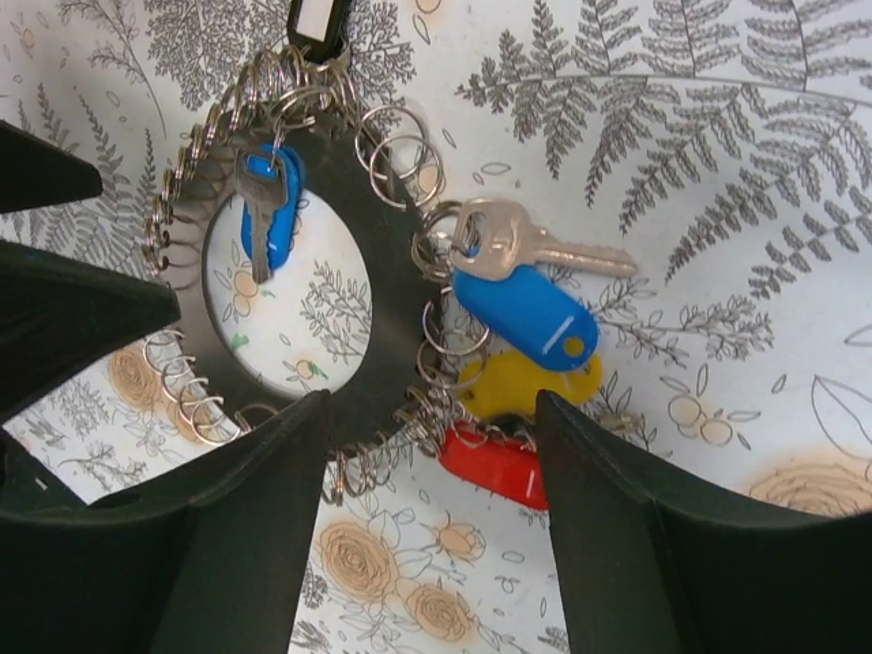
> Is the pointing axis of your fingers within 3 cm of the black tag near (319, 19)?
Nope.
> Is the pointing axis of your fingers within 1 cm of the blue tag near (525, 309)?
Nope.
> Is the pointing axis of your fingers within 4 cm of the silver key near (265, 194)?
Nope.
> fingertips to the silver key near (265, 194), forward component along the gripper's axis only in centimeters? Round it. Reply in plain English.
Still 8 cm.
> Going 20 cm along the direction the fingers point: short of the black tag near (319, 19) still?
Nope.
